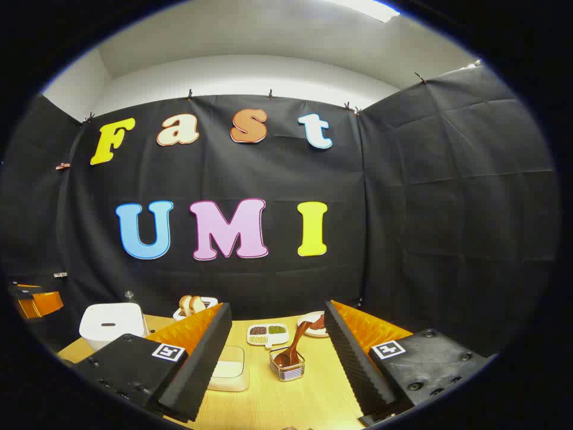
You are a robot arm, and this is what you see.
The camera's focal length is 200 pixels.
(1) What's the depth of the divided dish seen at [267, 333] in this frame? (Unit: mm) Number only.
Solution: 612
(2) Please report the distance between the lens and point [209, 184]. (Unit: mm) Number only.
Solution: 861
(3) Let me check the distance from point [139, 285] to the divided dish seen at [267, 333]. (Unit: mm) Number only.
Solution: 687
(4) Is point [338, 190] more distant from the camera than 500 millimeters? True or false?
Solution: True
(5) From where this photo was taken, how far away is point [322, 226]? (Unit: mm) Number only.
Solution: 1004
